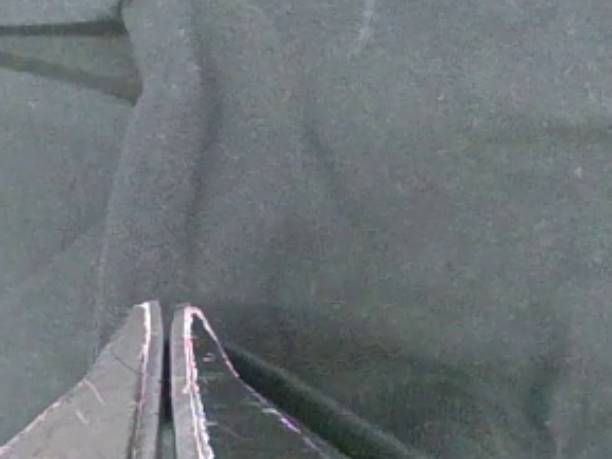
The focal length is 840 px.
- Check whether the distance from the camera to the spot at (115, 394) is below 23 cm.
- Yep
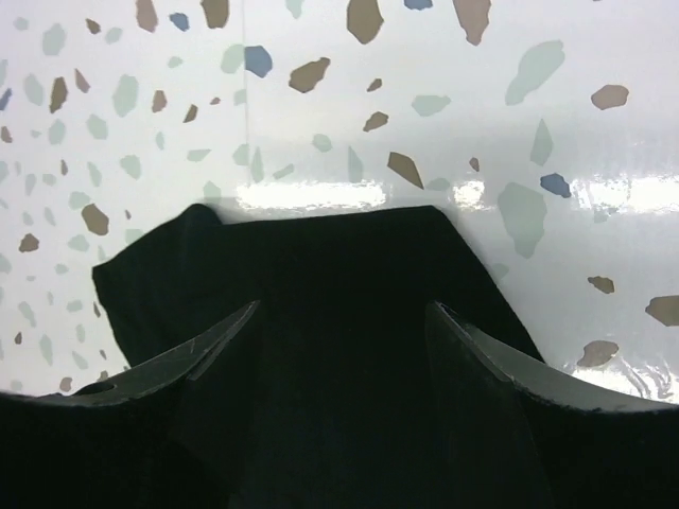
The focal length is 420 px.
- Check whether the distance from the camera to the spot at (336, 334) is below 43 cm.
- Yep
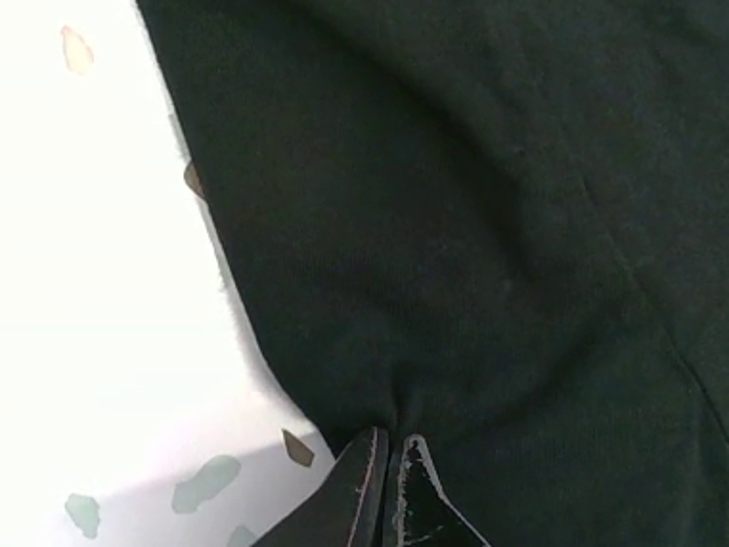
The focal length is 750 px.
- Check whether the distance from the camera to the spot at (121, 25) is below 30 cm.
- Yep
